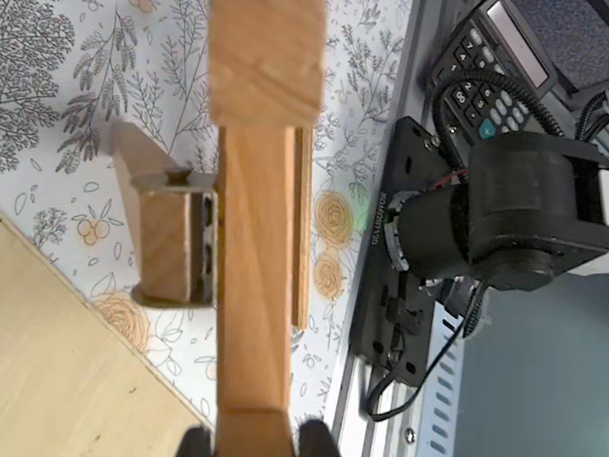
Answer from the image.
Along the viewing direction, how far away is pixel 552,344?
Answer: 585 millimetres
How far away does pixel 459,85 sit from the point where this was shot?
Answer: 531 millimetres
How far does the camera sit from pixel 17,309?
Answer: 265 millimetres
